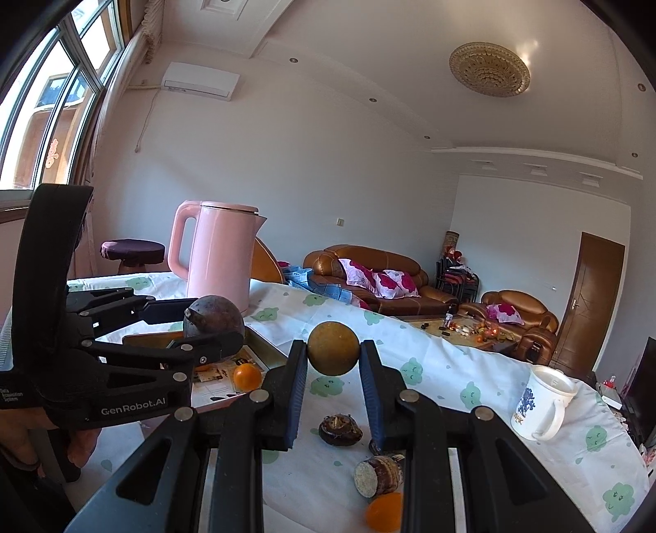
dist the yellow-brown fruit at [333, 349] to the spot at [407, 166]? Roughly is fine.
13 ft
How far does the spot at [483, 171] sit from the spot at [197, 316]? Roughly is fine.
16 ft
Please report the distance between the lens and the spot at [383, 244]. Roughly is fine.
12 ft
What distance is there between the spot at [383, 244] and the spot at [320, 107]? Roughly is fine.
7 ft
How far from the camera would you say the spot at [483, 171] is? Roughly is fine.
12 ft
What's the depth of the spot at [328, 99] in this frame? Roughly is fine.
8 ft
Say the depth of the spot at [407, 166]. Roughly is fine.
11 ft
From the camera, how far is the spot at [393, 135]? Roughly is fine.
11 ft
